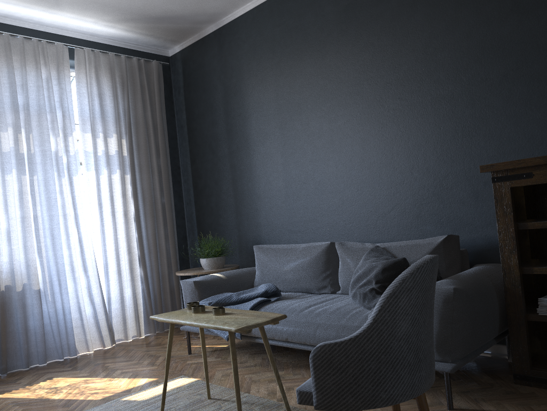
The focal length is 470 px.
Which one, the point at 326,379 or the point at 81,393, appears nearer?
the point at 326,379

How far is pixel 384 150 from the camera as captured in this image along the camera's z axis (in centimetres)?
346

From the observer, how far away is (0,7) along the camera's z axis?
3.97 metres

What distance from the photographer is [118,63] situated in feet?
15.4

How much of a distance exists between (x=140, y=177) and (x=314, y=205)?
189cm

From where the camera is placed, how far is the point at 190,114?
512cm

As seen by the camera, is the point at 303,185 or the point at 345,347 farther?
the point at 303,185

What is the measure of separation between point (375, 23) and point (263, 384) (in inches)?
103

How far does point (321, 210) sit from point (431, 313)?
229 cm

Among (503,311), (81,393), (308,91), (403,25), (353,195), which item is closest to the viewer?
(503,311)

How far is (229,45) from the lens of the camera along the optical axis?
460 cm

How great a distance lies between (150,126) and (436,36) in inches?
114

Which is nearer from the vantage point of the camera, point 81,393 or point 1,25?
point 81,393

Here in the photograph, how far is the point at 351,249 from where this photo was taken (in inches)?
131

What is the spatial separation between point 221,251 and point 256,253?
42cm

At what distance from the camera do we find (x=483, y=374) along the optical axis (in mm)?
2689

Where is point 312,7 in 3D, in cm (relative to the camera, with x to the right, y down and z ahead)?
(32, -167, 385)

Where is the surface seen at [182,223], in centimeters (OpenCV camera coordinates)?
(-101, 11, 527)

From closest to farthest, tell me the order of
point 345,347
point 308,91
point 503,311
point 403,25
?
point 345,347
point 503,311
point 403,25
point 308,91

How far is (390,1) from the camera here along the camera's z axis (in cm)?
336

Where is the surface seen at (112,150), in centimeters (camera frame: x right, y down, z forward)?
(-154, -60, 453)

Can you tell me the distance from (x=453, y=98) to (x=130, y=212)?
3062 millimetres

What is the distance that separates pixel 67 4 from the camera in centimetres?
403
